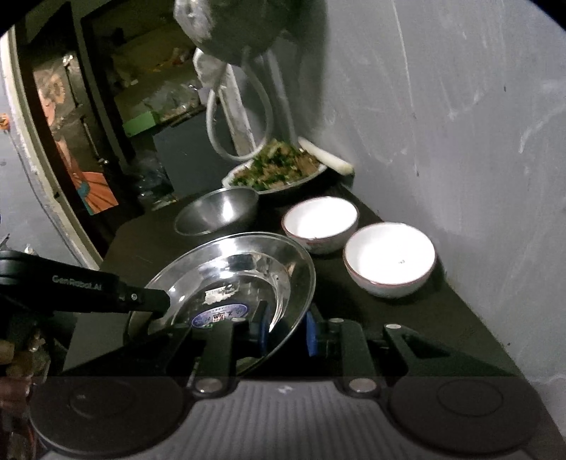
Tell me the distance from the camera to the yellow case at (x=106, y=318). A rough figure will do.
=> Not in frame.
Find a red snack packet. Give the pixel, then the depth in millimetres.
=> Not found.
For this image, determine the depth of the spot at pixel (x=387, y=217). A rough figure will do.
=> 318mm.
